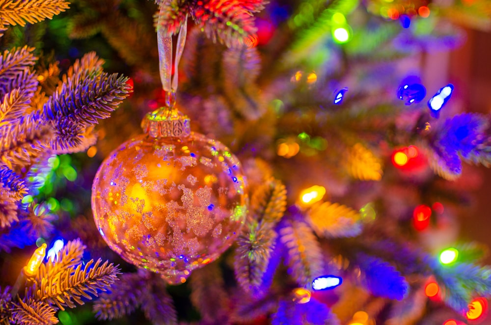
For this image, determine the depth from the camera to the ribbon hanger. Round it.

Approximately 29cm

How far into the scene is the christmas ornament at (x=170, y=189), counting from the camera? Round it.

Approximately 28cm

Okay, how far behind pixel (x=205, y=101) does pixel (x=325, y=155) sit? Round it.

Approximately 7cm

